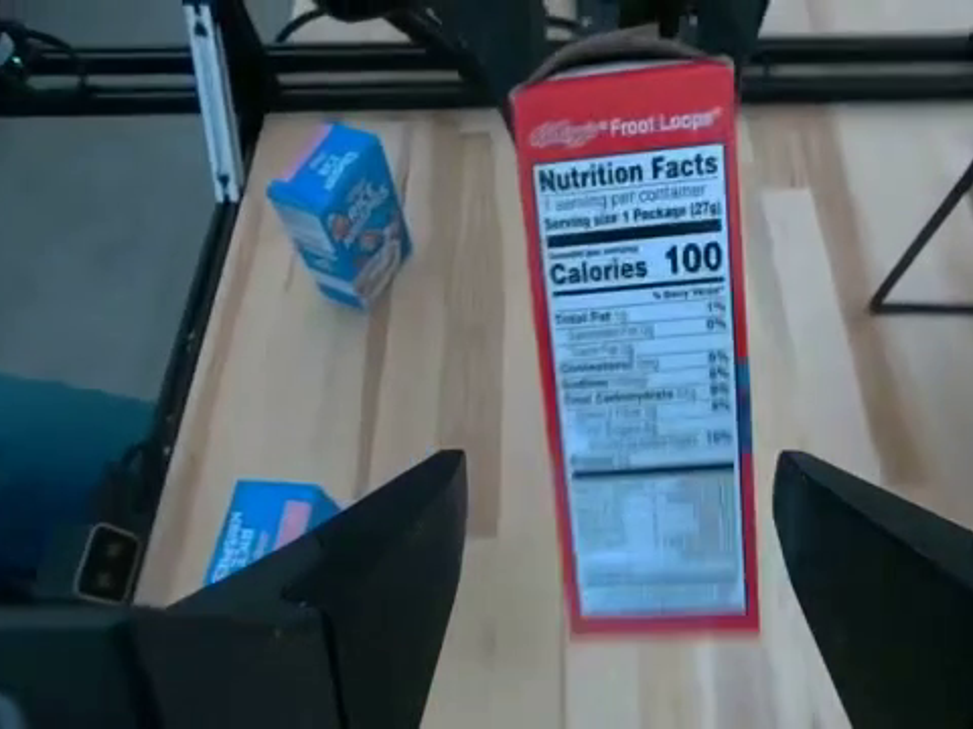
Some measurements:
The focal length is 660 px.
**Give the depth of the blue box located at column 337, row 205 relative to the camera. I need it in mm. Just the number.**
427

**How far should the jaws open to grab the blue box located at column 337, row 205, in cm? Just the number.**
8.0

